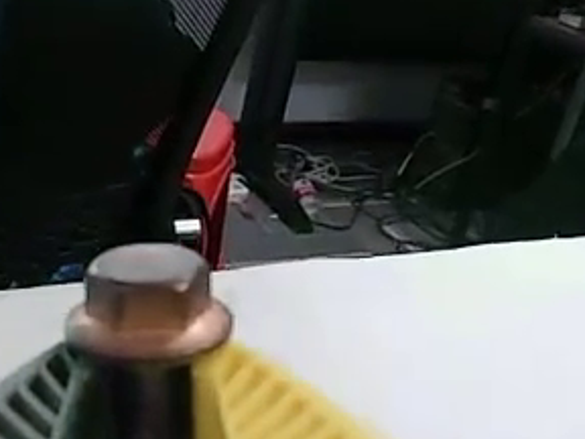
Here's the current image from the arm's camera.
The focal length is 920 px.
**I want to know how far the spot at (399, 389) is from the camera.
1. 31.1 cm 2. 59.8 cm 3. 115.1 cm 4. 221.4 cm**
2

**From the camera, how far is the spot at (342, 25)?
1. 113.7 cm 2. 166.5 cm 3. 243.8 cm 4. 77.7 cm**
3

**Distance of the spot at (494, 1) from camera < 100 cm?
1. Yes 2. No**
2

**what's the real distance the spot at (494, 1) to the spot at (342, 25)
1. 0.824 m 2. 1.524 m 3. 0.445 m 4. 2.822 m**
3

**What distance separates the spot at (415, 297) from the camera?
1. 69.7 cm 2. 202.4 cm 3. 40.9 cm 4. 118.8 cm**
1

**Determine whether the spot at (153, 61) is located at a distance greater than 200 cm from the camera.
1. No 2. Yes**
1

